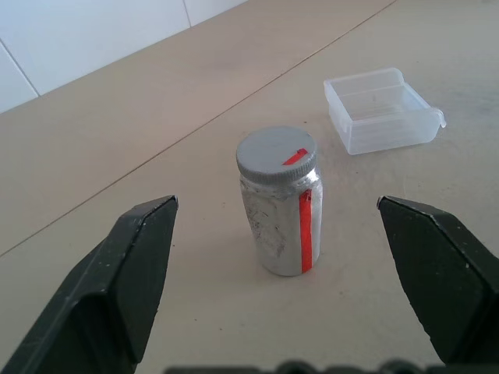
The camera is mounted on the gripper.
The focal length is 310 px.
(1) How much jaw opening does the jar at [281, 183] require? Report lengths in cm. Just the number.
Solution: 4.9
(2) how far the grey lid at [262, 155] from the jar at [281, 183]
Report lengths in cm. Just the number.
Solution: 2.2
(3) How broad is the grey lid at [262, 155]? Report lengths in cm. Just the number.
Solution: 4.7
